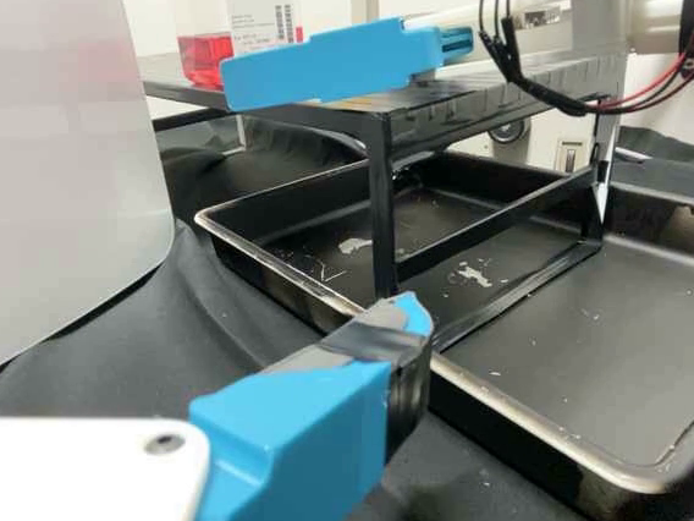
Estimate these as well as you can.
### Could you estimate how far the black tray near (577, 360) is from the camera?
32.9 cm

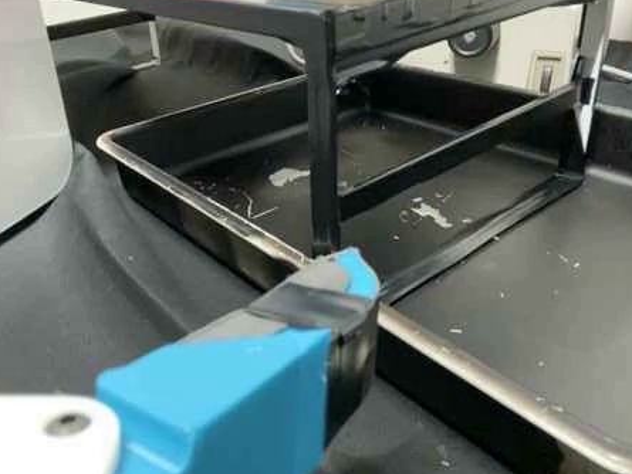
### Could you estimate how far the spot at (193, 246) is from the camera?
38.7 cm

